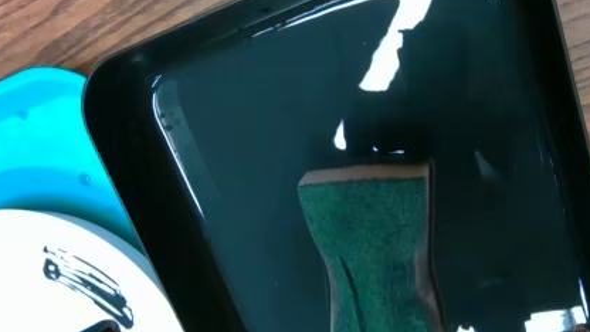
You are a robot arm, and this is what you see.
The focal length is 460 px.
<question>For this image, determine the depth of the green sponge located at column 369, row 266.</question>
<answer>7.6 inches</answer>
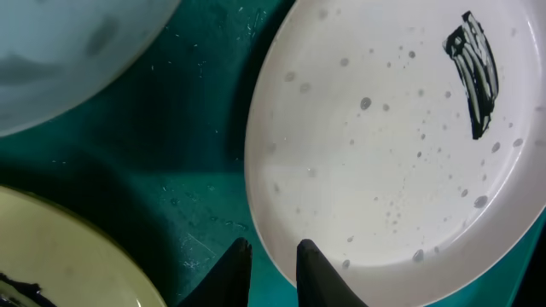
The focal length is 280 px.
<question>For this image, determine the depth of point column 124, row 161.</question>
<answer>4.3 inches</answer>
